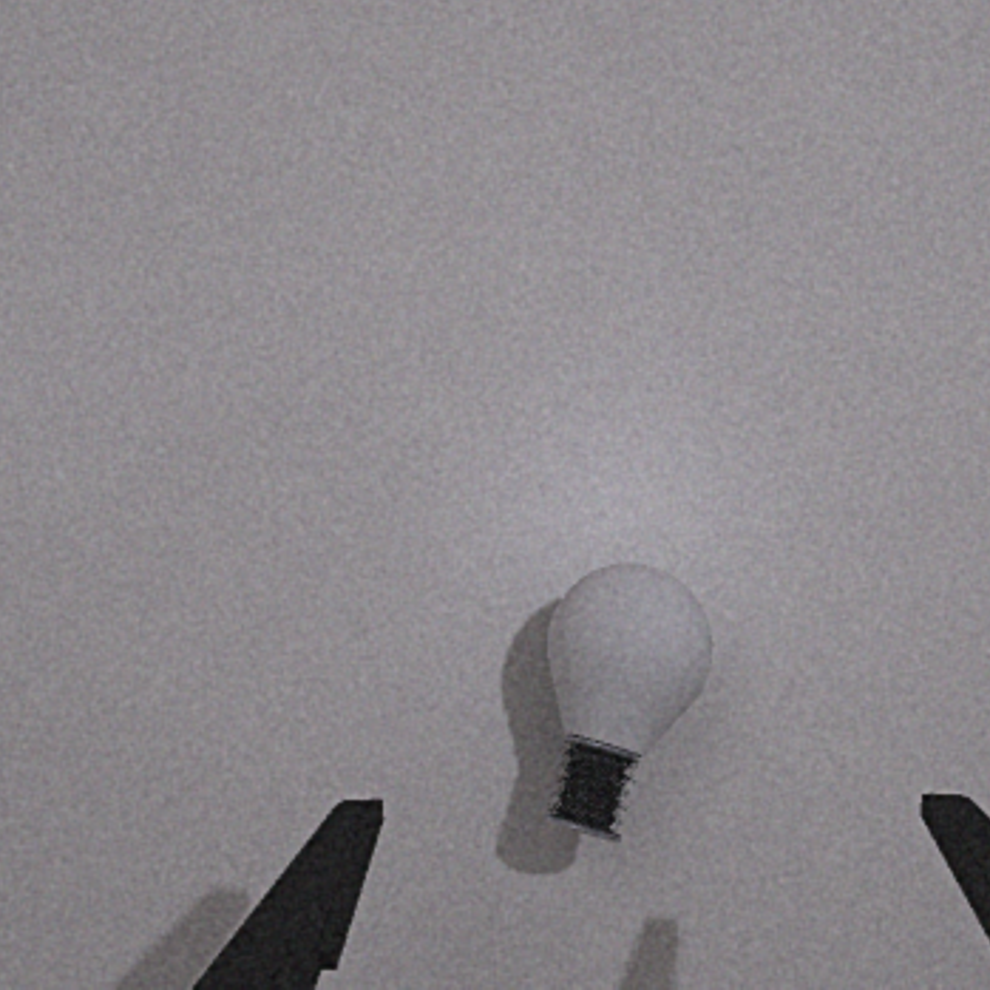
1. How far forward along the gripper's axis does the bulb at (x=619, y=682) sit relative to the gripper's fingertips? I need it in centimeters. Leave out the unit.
3.7
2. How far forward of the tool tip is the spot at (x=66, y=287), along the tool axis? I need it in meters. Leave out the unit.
0.084
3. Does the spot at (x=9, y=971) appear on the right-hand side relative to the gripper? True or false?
False.
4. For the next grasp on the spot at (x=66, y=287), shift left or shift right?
left
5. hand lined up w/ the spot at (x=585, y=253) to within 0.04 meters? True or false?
False.
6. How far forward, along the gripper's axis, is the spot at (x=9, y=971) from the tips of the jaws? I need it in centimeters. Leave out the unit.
1.2
